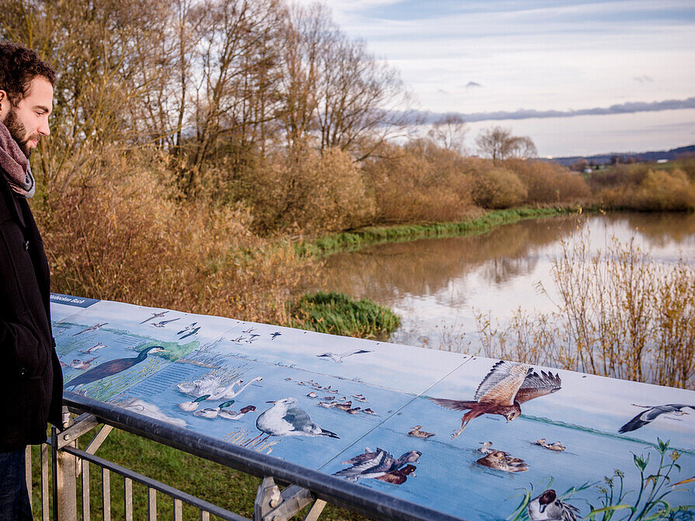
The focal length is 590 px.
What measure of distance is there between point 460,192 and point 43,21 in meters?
22.2

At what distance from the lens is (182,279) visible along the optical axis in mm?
7539

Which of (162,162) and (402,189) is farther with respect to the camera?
(402,189)

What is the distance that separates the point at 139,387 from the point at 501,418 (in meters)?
1.26

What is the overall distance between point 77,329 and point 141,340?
0.46 metres

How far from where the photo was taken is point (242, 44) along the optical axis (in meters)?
17.9

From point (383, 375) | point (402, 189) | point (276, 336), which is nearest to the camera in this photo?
point (383, 375)

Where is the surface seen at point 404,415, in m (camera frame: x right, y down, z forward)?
(0.17, 0.46, 1.79)

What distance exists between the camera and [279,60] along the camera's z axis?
61.7 feet

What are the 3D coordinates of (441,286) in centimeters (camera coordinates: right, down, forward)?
(204, 57, 1301)

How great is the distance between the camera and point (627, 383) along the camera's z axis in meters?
1.91

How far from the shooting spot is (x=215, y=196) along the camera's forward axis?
16.6 metres

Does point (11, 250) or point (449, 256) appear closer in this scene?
point (11, 250)

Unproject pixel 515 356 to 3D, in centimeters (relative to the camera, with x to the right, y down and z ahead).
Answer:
(194, 111, 697)

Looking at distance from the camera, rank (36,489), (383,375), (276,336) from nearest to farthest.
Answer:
(383,375), (276,336), (36,489)

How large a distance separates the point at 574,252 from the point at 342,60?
19802 mm

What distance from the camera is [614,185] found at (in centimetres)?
1688

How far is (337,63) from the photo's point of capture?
24384mm

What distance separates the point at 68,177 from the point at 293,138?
12.4 meters

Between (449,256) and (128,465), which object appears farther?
(449,256)

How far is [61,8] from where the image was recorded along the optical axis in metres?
8.68

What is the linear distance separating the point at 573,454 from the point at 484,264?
14.5 m

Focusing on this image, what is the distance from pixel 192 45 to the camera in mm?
14414
